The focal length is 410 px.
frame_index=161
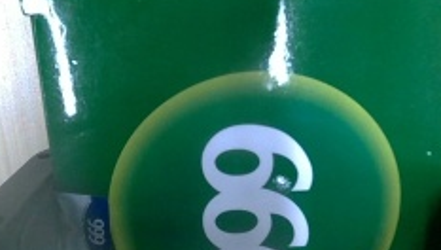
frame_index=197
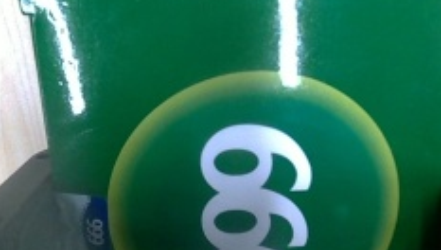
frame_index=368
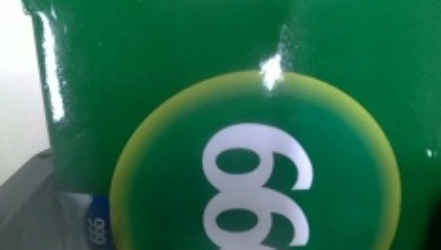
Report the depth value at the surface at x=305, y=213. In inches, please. 3.0
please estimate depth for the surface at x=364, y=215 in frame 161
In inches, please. 3.1
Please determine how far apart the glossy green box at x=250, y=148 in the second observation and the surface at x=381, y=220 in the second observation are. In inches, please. 1.2
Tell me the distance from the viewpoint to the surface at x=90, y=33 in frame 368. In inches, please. 2.8
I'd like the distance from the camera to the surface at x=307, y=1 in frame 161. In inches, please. 2.7
